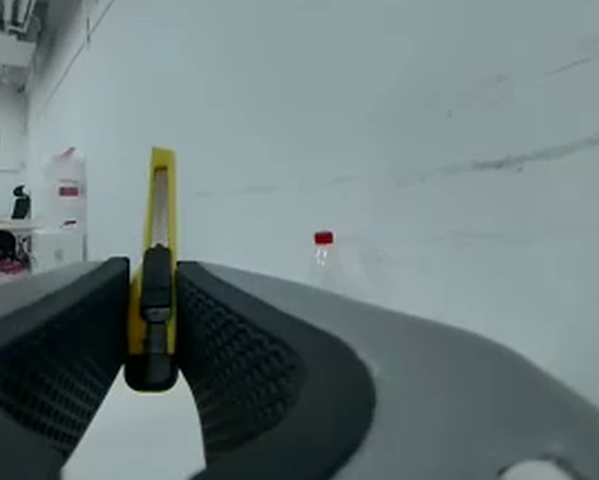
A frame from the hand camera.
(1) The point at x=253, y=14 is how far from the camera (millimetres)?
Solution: 697 mm
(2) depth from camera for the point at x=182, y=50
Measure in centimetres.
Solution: 91.1 cm
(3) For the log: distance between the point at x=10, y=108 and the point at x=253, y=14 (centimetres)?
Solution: 489.9 cm
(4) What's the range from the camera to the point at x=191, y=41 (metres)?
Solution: 0.875 m
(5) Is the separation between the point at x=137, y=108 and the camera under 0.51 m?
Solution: nope
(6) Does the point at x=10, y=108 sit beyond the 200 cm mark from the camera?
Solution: yep
